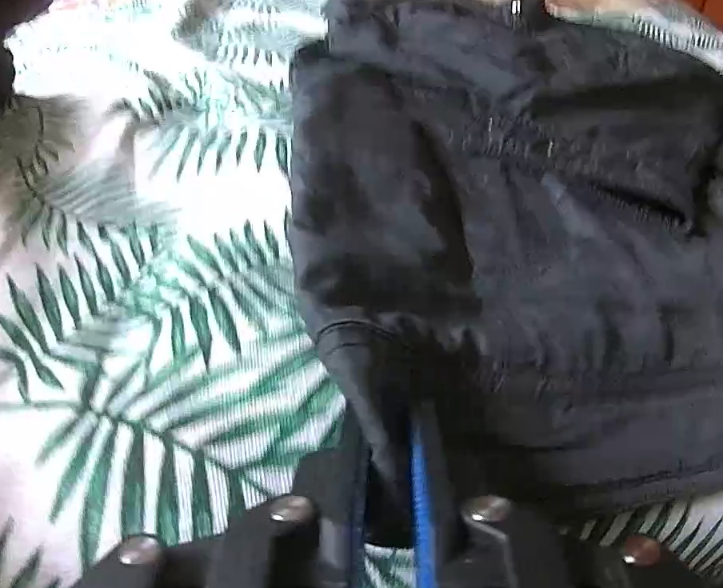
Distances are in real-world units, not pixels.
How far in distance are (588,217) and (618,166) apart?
0.188ft

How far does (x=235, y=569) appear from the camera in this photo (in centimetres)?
6.4

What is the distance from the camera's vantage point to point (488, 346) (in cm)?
15.6

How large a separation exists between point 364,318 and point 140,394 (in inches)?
3.06

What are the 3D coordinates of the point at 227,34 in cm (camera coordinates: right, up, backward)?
(-14.4, 26.9, -45.1)

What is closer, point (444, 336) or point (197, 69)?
point (444, 336)

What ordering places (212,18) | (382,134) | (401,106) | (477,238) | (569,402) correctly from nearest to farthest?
1. (569,402)
2. (477,238)
3. (382,134)
4. (401,106)
5. (212,18)

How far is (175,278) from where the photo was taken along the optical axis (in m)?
0.188

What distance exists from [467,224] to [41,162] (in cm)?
24.6

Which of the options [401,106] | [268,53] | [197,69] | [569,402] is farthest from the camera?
[268,53]

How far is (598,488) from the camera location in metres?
0.134

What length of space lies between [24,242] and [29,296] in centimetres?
4.1

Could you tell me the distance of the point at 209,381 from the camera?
153 mm

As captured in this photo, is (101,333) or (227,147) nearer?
(101,333)

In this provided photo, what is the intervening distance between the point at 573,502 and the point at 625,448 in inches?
1.12

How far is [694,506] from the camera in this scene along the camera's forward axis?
0.450 ft

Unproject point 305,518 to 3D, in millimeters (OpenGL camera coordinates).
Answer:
(-10, -38, -77)

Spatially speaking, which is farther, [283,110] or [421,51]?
[421,51]

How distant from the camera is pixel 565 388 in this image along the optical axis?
0.151 m

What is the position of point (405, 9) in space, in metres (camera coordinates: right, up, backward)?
(0.041, 0.290, -0.440)

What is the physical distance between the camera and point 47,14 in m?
0.586

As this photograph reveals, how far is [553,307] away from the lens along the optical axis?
0.170 metres

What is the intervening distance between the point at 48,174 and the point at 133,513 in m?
0.207
